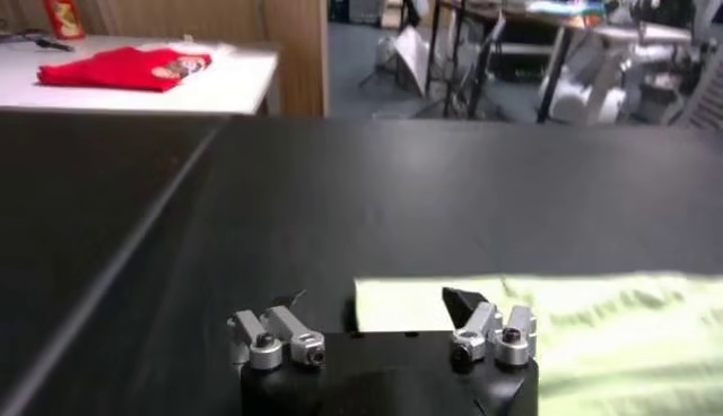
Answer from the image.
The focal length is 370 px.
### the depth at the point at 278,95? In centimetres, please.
About 115.8 centimetres from the camera.

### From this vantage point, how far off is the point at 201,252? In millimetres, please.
About 349 millimetres from the camera.

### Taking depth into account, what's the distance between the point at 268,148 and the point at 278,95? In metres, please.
0.698 metres or so.

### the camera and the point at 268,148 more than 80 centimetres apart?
Nope.

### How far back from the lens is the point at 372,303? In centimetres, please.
30.2 centimetres, roughly.

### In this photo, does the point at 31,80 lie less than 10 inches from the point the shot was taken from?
Nope.

